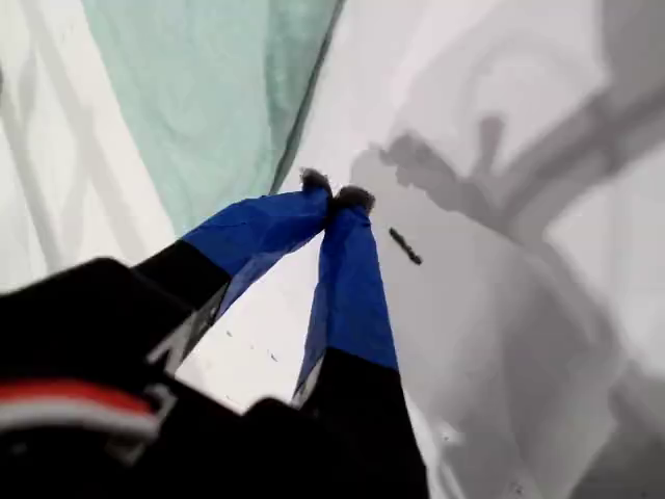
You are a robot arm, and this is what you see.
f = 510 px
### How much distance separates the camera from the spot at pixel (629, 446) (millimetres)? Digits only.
142

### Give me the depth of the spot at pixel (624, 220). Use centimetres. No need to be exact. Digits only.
13

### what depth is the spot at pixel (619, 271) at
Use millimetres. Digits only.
134

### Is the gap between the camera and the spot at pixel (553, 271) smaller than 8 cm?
Nope

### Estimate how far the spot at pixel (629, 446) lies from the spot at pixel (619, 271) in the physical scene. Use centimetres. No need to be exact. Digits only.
5

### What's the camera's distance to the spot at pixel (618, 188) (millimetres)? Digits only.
130

